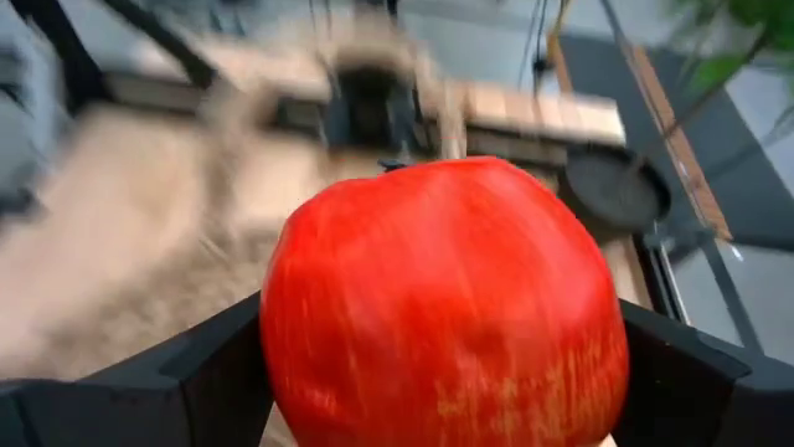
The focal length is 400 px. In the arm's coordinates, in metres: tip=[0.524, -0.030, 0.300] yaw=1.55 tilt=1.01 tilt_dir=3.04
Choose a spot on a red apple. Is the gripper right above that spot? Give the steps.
Red apple: pixel (441, 304)
Going straight down, the gripper lands at: (433, 293)
Gap right in the picture ≈ -0.008 m
Gap up in the picture ≈ -0.020 m
Picture right, in the arm's axes = (cos(yaw), sin(yaw)) = (cos(1.55), sin(1.55)) = (0.021, 1.000)
Picture up, in the arm's axes = (-sin(yaw), cos(yaw)) = (-1.000, 0.021)
Move = gap right * picture right + gap up * picture up = -0.008 * (0.021, 1.000) + (-0.020) * (-1.000, 0.021) = (0.020, -0.008) m
Target = tip + move = (0.524, -0.030) + (0.020, -0.008) = (0.544, -0.038) m
Length of the move = sqrt(0.020^2 + (-0.008)^2) = 0.022 m
Lined up (within 0.02 m)? 0.022 >= 0.02, so no
